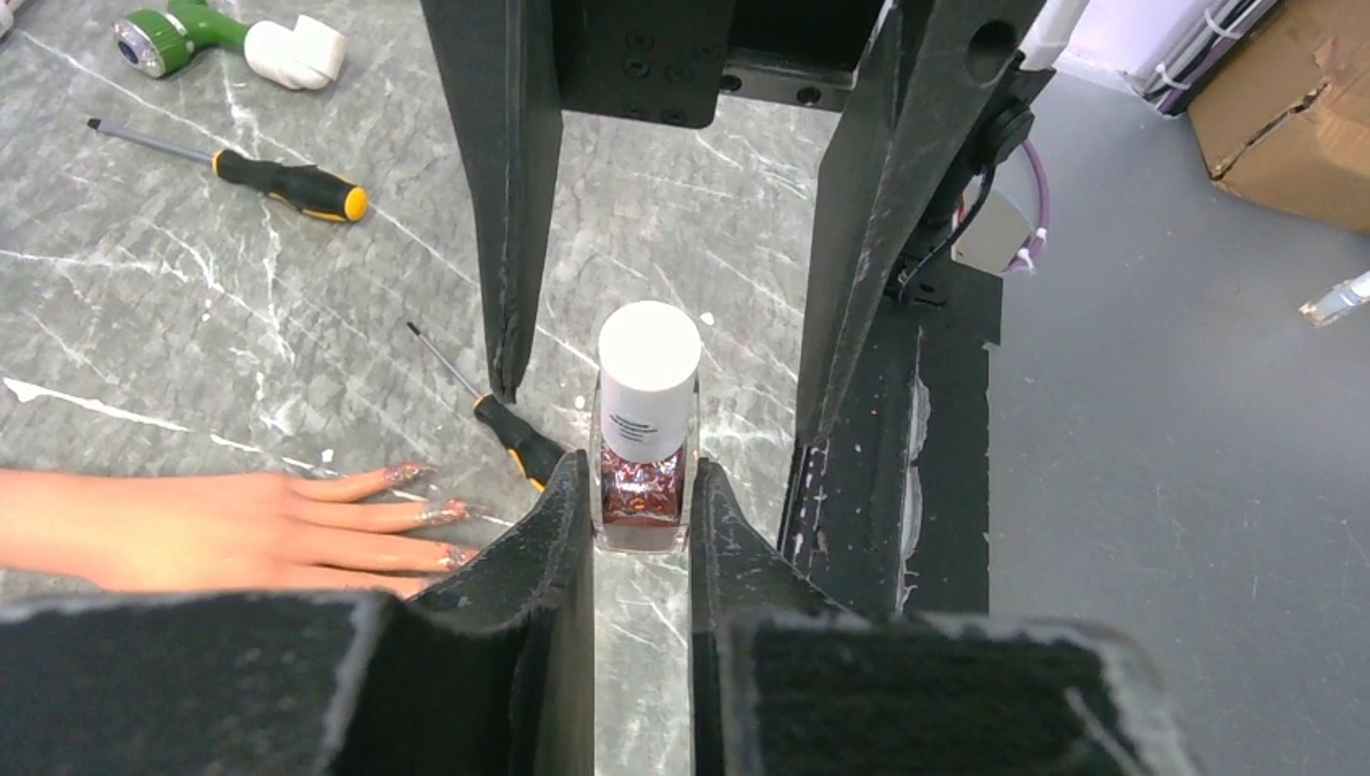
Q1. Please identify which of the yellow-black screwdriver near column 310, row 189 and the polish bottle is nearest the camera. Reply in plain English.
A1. Should be the polish bottle.

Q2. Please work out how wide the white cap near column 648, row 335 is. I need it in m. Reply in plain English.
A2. About 0.014 m.

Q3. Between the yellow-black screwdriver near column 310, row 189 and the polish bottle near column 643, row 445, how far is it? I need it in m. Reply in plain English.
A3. Around 0.415 m.

